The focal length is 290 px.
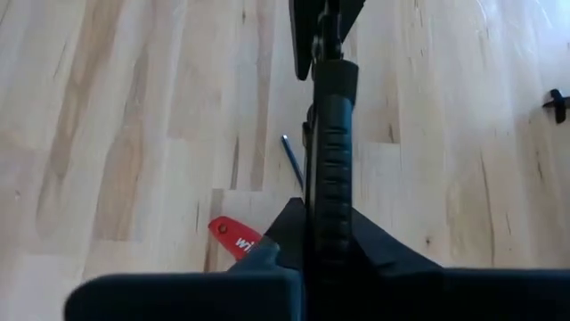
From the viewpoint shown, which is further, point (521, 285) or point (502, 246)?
point (502, 246)

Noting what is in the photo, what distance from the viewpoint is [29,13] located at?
0.258 metres

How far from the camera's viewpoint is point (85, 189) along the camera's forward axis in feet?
0.762

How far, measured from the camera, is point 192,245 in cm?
23.4

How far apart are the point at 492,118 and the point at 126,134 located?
1.184ft

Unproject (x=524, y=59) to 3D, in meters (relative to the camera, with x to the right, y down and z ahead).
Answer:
(0.269, -0.117, 0.329)

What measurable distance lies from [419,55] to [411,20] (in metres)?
0.044

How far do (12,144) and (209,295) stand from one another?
29.3 cm

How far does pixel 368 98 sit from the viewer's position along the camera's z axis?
28.8 cm

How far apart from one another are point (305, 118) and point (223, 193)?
10.1 centimetres

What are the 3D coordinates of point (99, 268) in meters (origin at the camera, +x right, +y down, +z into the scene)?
(-0.148, 0.083, 0.221)

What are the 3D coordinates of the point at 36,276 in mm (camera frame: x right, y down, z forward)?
(-189, 86, 214)

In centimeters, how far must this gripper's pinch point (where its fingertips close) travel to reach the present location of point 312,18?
7.4

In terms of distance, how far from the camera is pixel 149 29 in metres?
0.271

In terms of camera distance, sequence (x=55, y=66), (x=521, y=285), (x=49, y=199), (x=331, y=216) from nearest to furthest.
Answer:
1. (x=521, y=285)
2. (x=331, y=216)
3. (x=49, y=199)
4. (x=55, y=66)

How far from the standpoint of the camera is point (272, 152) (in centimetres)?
26.1

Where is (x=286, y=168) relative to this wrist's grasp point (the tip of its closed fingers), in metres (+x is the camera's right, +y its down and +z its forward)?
(-0.014, -0.011, 0.151)

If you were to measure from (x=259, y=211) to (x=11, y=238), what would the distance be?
18.8 centimetres

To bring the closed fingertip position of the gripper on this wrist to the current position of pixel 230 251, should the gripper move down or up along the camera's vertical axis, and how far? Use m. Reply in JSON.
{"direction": "down", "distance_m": 0.053}

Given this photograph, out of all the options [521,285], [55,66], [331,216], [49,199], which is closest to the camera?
[521,285]

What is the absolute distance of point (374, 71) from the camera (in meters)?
0.296

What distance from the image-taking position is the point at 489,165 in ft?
0.955

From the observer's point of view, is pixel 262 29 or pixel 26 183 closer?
pixel 26 183

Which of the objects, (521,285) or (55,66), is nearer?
(521,285)

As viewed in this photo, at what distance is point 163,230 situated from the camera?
0.234m

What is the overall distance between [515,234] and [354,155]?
0.175 m

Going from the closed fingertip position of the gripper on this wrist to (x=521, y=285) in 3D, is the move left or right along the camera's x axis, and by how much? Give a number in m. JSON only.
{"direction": "right", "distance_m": 0.018}
